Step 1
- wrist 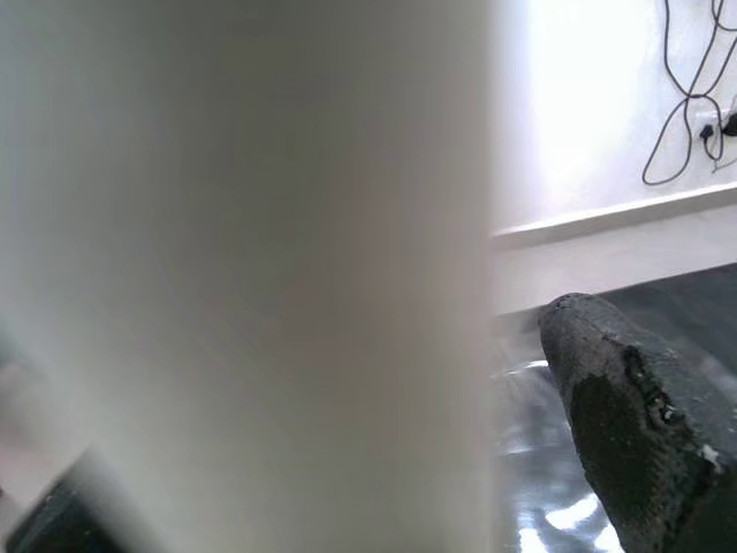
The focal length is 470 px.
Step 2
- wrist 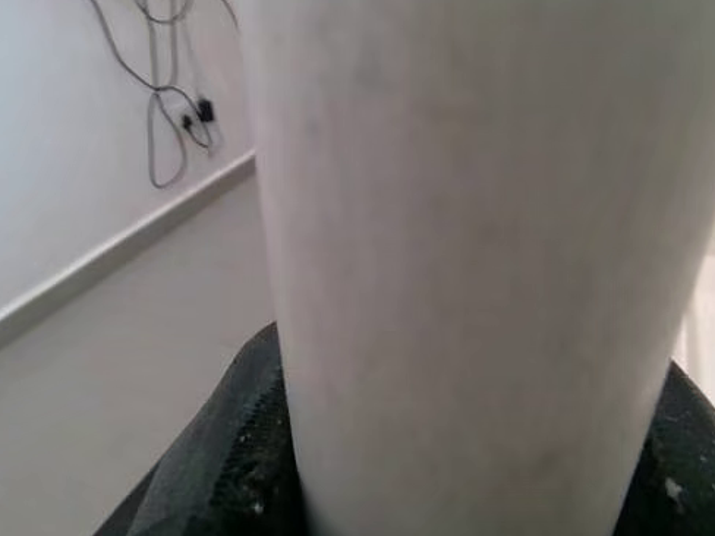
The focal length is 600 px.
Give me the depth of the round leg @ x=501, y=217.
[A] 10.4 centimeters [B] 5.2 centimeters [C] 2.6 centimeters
B
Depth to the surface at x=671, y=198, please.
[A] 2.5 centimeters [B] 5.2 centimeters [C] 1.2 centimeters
B
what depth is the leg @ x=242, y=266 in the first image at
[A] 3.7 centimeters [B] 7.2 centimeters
B
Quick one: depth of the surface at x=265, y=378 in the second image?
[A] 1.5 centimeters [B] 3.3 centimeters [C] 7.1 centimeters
C
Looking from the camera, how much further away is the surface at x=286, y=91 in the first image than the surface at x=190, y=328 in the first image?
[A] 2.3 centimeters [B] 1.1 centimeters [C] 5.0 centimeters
A
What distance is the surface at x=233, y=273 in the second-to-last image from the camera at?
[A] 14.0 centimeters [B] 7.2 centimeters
B
